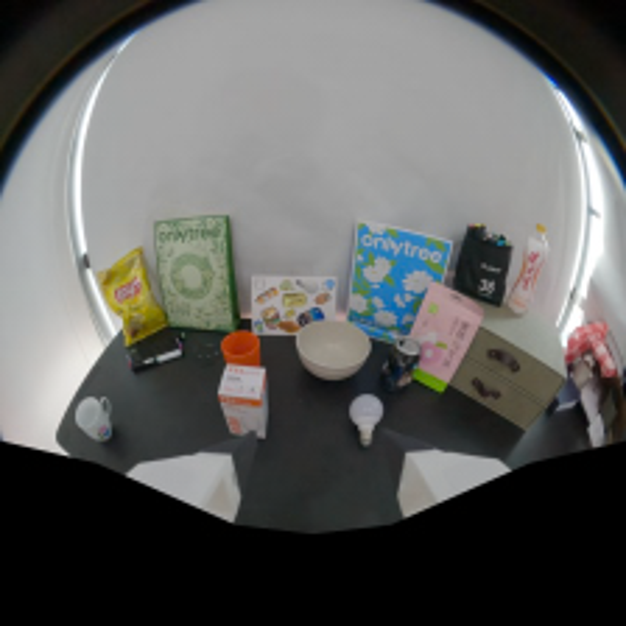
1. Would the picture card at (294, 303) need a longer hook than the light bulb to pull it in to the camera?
yes
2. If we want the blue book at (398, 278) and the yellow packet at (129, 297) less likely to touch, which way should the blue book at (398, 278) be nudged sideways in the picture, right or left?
right
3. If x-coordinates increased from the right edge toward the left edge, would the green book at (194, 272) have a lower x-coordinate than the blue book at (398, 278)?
no
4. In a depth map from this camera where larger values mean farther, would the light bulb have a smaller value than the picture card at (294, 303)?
yes
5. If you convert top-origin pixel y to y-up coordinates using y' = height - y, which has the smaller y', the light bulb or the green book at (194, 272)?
the light bulb
